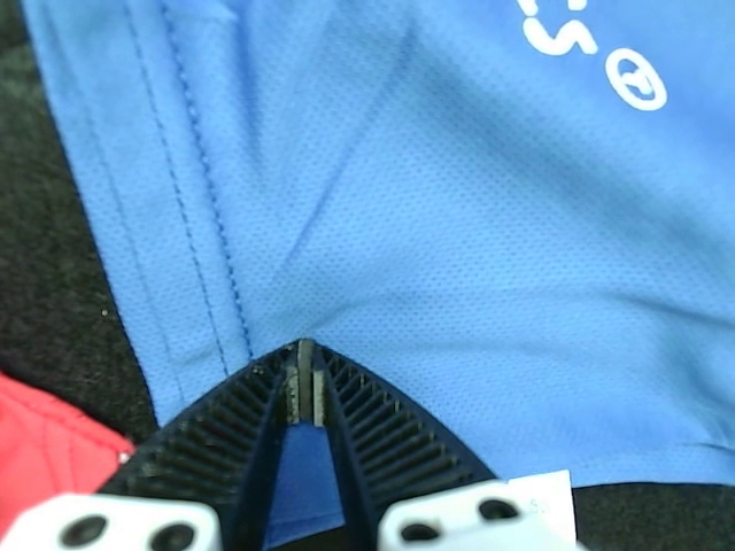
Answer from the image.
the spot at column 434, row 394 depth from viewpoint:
4.8 inches.
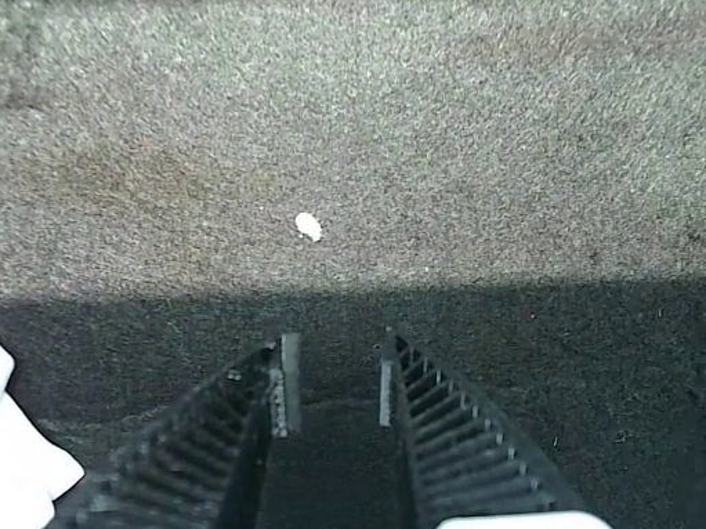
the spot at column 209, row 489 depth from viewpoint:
3.6 inches.
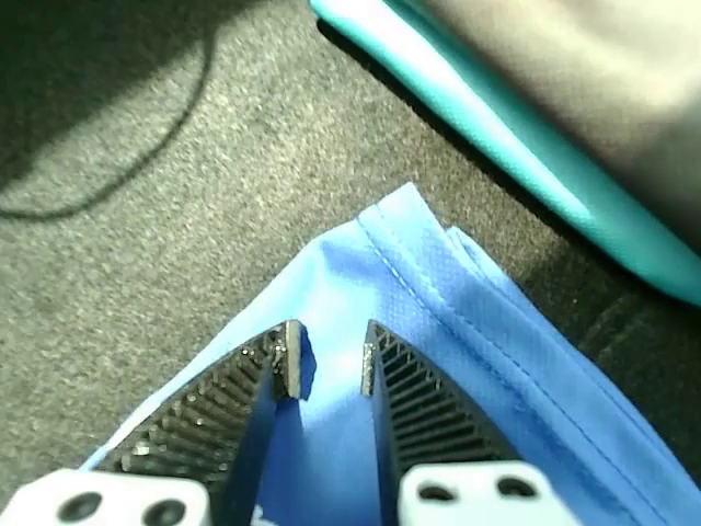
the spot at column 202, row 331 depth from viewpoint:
5.0 inches.
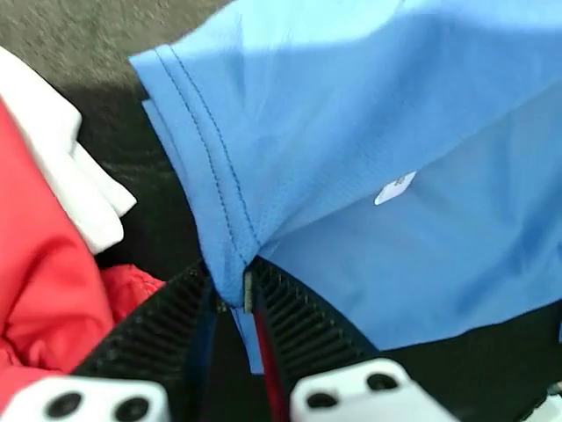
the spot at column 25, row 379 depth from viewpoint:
8.0 inches.
